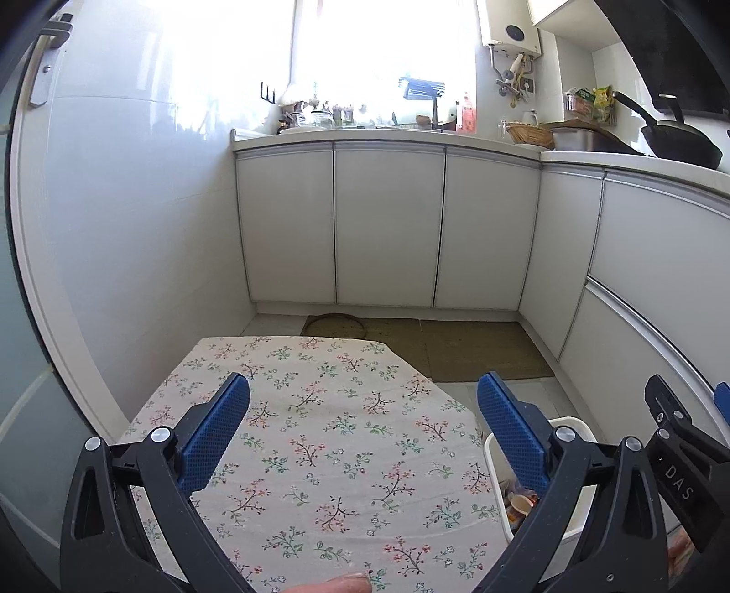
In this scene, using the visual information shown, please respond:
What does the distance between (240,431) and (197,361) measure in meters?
0.233

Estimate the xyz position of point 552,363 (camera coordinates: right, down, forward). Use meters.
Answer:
(0.698, 0.242, 0.858)

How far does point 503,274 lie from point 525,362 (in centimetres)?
36.7

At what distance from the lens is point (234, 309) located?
3.423 ft

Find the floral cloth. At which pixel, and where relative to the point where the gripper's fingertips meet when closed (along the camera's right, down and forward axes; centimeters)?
[320,438], offset (-6.8, 17.9, 25.8)

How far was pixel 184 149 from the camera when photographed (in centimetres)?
61.8

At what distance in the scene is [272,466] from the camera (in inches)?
13.18

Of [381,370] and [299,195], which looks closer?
[381,370]

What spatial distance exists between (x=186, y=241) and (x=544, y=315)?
1.240 m

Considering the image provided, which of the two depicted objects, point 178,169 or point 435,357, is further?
point 435,357

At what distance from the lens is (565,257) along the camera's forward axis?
754 mm

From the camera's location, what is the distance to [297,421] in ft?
1.372

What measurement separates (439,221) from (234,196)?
0.793 m

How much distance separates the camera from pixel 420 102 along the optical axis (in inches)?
43.25

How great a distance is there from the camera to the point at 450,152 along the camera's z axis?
871mm

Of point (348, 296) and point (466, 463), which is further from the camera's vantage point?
point (348, 296)

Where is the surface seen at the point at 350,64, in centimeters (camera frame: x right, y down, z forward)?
(-8.3, -137.4, 122.9)

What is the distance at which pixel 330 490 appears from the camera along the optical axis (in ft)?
1.010
